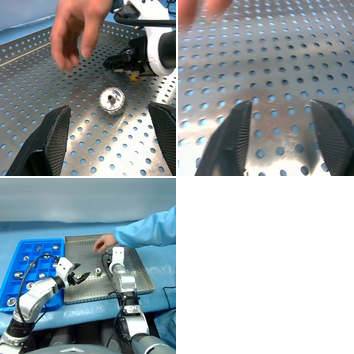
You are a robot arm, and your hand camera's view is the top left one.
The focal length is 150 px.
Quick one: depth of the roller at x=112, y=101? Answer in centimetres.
21.6 cm.
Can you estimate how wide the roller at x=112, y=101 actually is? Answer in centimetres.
3.9 cm.
